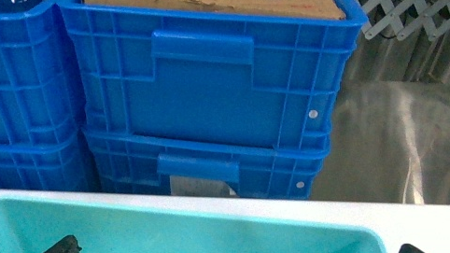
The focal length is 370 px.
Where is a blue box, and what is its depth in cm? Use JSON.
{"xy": [250, 80], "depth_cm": 40.6}
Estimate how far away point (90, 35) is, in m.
0.40
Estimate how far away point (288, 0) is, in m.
0.45
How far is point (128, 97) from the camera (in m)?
0.44
